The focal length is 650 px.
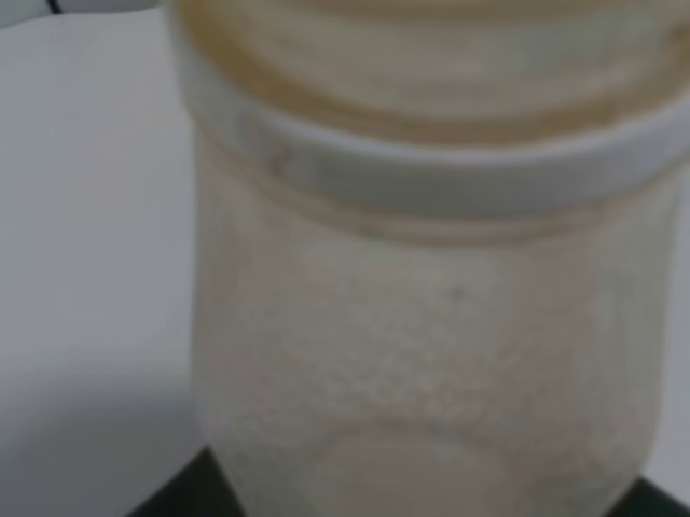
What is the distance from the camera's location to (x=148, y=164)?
17.0 cm

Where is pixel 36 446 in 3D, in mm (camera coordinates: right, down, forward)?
(-56, 35, 122)

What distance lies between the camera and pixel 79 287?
0.15m

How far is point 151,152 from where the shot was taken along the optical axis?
0.17 m

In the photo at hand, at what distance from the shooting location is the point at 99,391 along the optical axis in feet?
0.42

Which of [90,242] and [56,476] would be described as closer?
[56,476]

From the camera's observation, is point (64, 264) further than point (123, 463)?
Yes

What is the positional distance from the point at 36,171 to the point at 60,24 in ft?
0.24

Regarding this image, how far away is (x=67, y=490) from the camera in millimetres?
116

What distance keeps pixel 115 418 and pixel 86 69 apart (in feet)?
0.39

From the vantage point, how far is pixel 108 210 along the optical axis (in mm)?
161

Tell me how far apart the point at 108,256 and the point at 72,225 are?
0.01 m

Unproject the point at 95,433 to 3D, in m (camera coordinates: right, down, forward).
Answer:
(-0.046, 0.033, 0.123)

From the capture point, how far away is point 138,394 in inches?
5.05

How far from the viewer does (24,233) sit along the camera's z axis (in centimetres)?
15.6

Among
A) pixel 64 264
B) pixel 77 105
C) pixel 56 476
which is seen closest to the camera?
pixel 56 476

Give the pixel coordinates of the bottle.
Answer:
(431, 324)
